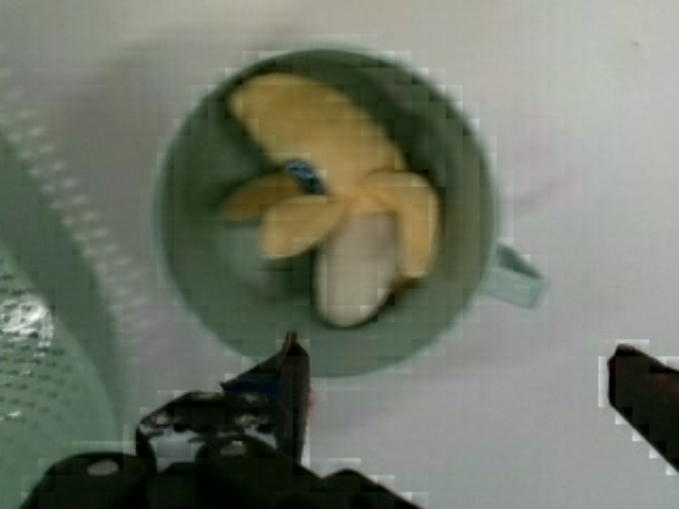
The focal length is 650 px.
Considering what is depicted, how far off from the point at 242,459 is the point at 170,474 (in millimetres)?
13

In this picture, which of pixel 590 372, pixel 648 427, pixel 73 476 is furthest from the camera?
pixel 590 372

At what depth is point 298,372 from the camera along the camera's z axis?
0.138 m

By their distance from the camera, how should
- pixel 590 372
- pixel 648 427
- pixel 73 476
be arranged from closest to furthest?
pixel 73 476 → pixel 648 427 → pixel 590 372

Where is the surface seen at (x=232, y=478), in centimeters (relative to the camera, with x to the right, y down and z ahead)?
(-1.5, 3.2, 9.4)

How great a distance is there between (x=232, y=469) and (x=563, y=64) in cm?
26.8

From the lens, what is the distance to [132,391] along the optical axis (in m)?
0.289

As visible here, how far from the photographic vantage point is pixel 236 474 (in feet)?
0.311

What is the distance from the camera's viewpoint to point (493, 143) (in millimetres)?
303

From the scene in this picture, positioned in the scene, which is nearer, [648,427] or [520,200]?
[648,427]

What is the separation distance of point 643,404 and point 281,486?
95mm

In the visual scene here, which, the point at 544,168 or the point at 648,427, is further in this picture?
the point at 544,168

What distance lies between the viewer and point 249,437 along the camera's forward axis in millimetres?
103

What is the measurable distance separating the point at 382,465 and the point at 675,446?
6.26 inches

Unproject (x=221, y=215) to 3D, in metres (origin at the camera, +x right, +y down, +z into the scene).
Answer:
(-0.052, -0.017, 0.288)

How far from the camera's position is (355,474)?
3.44 inches

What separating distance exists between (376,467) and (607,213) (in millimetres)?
153

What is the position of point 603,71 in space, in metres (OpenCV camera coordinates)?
(0.121, -0.085, 0.304)

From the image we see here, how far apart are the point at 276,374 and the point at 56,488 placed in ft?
0.174

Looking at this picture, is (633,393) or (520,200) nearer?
(633,393)

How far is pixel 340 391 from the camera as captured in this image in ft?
0.949

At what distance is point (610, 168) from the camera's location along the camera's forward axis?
29.9 cm

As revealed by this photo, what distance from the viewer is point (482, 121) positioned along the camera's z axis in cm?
30.3
